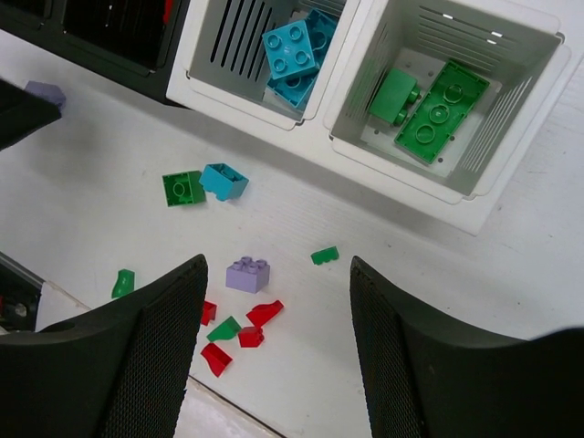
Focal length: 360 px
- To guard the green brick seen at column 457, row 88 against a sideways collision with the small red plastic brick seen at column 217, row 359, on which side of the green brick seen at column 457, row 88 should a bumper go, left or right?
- Left
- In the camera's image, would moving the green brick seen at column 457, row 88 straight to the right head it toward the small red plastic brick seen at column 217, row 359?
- No
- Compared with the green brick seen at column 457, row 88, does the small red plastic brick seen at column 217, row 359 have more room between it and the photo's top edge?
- Yes
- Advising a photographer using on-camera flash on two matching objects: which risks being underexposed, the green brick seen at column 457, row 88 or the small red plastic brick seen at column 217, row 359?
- The small red plastic brick
